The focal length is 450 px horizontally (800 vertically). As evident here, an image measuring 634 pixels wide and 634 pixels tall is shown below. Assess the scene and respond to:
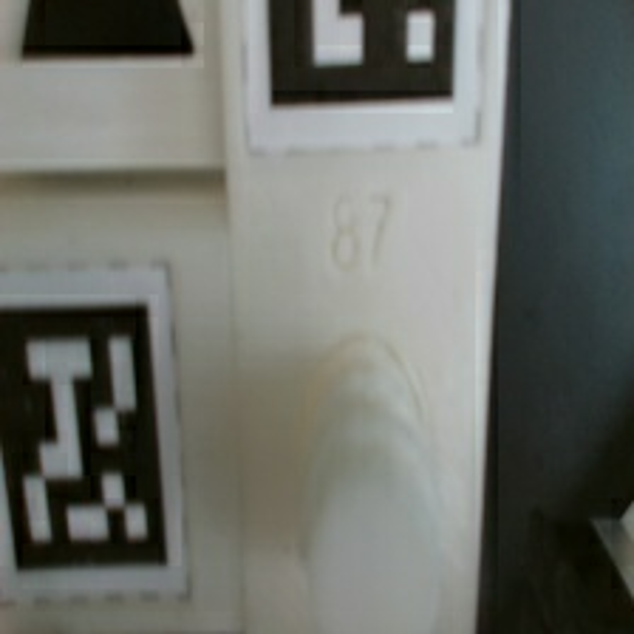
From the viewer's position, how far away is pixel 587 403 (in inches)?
6.37

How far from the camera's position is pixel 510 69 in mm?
141

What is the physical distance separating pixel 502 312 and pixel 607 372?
0.041 m

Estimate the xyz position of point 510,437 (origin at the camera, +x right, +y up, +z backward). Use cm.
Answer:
(6.9, -2.6, -16.3)

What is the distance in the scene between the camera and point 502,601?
0.173m

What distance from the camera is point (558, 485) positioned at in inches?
6.58

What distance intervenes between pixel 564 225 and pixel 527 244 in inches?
0.49

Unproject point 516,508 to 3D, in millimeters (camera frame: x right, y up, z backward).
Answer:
(73, -41, -168)

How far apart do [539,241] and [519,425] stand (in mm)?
38

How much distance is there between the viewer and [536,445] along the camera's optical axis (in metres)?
0.164

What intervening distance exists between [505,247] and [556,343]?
0.029 m

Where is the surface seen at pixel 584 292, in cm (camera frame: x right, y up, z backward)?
(9.1, 0.4, -15.5)

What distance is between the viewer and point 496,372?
0.520 feet

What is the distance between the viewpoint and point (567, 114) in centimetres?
14.5

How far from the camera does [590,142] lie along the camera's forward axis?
0.147 m

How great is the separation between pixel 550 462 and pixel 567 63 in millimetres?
79

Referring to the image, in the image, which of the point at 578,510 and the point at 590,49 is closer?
the point at 590,49

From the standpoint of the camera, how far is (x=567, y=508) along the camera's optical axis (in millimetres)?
169
